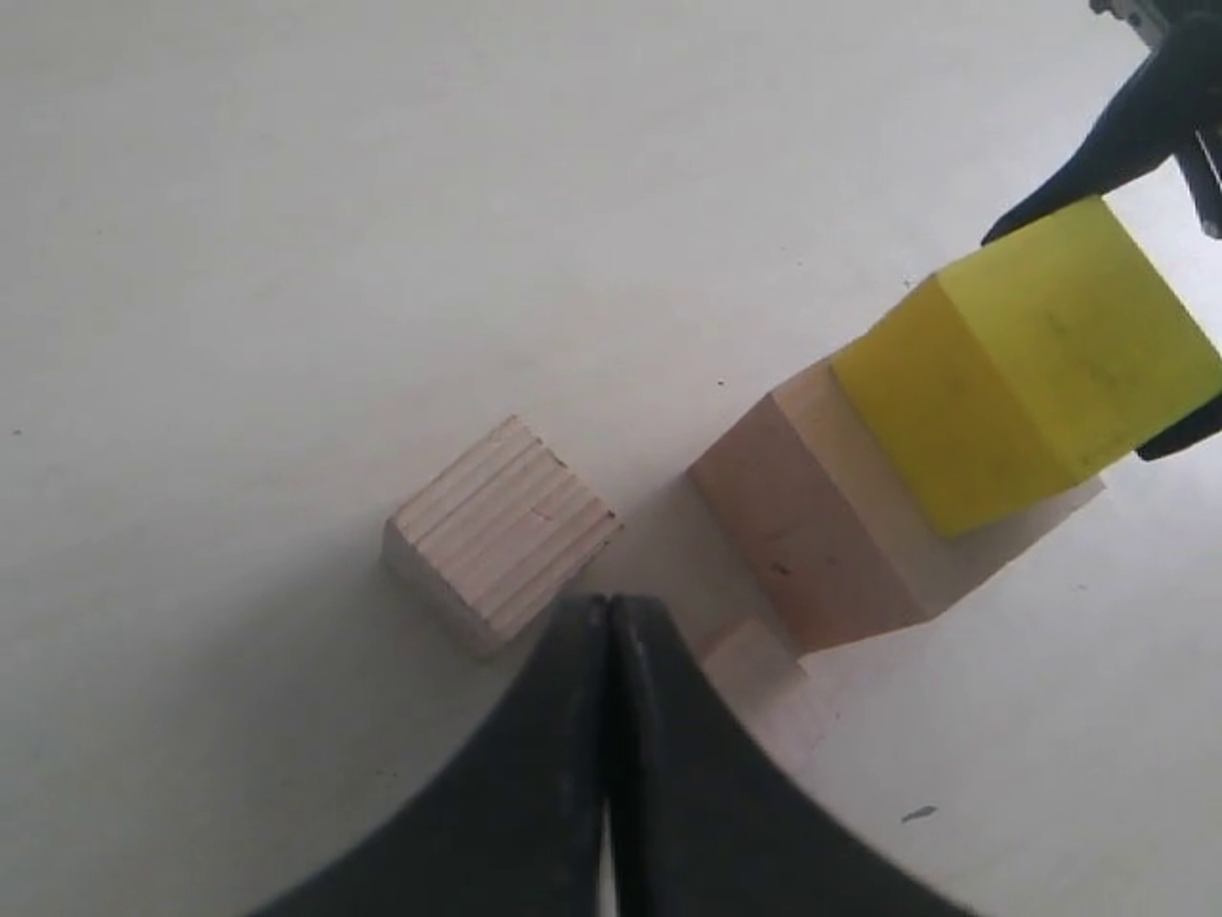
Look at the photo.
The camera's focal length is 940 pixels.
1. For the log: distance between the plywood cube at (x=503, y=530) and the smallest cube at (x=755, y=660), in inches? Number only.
3.4
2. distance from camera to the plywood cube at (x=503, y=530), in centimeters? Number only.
26.8
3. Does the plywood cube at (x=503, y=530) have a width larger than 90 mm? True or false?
false
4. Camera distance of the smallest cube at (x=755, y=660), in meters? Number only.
0.286
